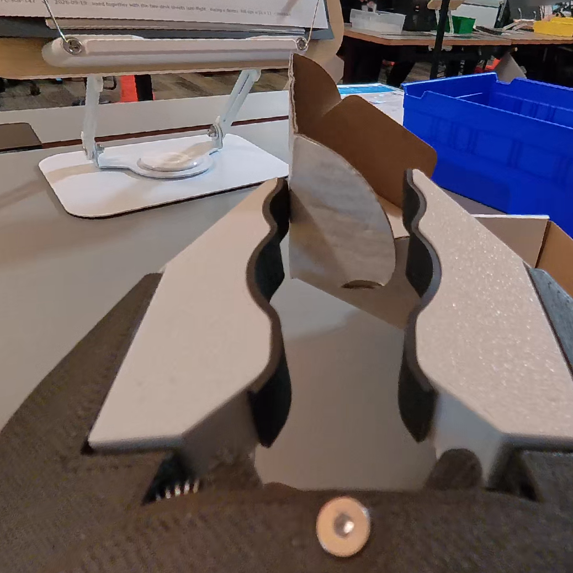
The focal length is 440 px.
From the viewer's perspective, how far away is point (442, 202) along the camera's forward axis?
111 millimetres

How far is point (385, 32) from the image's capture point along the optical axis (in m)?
2.48

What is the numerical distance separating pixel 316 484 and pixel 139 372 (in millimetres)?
153

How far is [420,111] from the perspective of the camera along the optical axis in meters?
0.44

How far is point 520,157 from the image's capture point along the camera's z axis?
1.242 feet

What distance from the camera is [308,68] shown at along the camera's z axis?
0.24 metres

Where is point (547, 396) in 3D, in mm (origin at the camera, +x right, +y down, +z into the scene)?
(41, 17, 66)

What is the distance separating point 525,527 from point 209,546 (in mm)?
35

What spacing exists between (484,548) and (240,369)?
4.2 cm

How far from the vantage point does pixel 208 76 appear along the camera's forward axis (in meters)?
4.34

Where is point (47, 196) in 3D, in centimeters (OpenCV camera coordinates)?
(-21.4, -8.6, 43.4)

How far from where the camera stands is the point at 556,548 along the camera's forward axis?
0.05m

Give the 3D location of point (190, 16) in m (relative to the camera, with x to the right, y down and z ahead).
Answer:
(-0.076, -0.218, 0.346)

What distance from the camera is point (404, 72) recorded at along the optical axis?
313.3cm

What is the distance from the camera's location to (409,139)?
0.27 metres

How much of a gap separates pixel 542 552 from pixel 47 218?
0.43m

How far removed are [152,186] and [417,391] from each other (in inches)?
16.54
